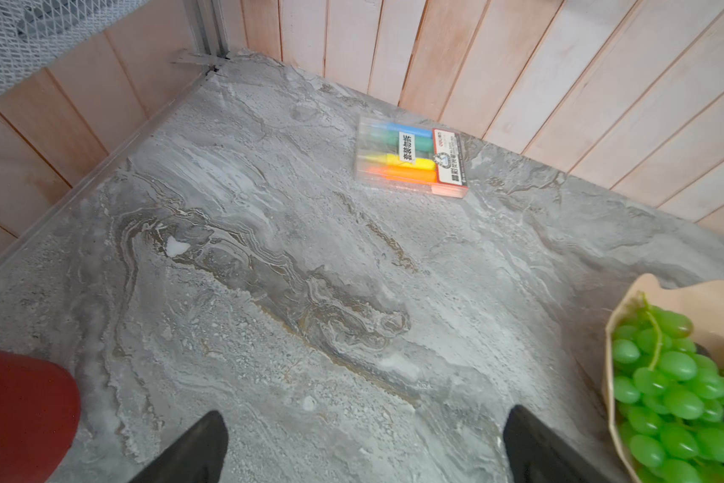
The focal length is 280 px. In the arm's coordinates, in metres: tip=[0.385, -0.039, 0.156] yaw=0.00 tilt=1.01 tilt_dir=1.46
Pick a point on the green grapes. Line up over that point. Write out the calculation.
Green grapes: at (678, 395)
Going straight down, the gripper lands at: (333, 430)
Offset right in the image ≈ 0.226 m
Offset up in the image ≈ 0.018 m
Image right, in the arm's axes = (cos(yaw), sin(yaw)) = (cos(0.00), sin(0.00)) = (1.000, 0.000)
Image up, in the arm's axes = (-sin(yaw), cos(yaw)) = (0.000, 1.000)
Move = offset right × image right + offset up × image up = 0.226 × (1.000, 0.000) + 0.018 × (0.000, 1.000) = (0.226, 0.018) m
Goal = tip + move = (0.385, -0.039) + (0.226, 0.018) = (0.611, -0.021) m
Distance to move = √(0.226² + 0.018²) = 0.227 m
Lined up before moving (within 0.02 m)? 0.227 ≥ 0.02, so no
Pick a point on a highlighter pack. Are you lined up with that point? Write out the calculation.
Highlighter pack: at (410, 158)
Going straight down, the gripper lands at: (333, 430)
Offset right in the image ≈ 0.076 m
Offset up in the image ≈ 0.264 m
Image right, in the arm's axes = (cos(yaw), sin(yaw)) = (cos(0.00), sin(0.00)) = (1.000, 0.000)
Image up, in the arm's axes = (-sin(yaw), cos(yaw)) = (0.000, 1.000)
Move = offset right × image right + offset up × image up = 0.076 × (1.000, 0.000) + 0.264 × (0.000, 1.000) = (0.076, 0.264) m
Goal = tip + move = (0.385, -0.039) + (0.076, 0.264) = (0.461, 0.225) m
Distance to move = √(0.076² + 0.264²) = 0.275 m
Lined up (within 0.02 m)? 0.275 ≥ 0.02, so no
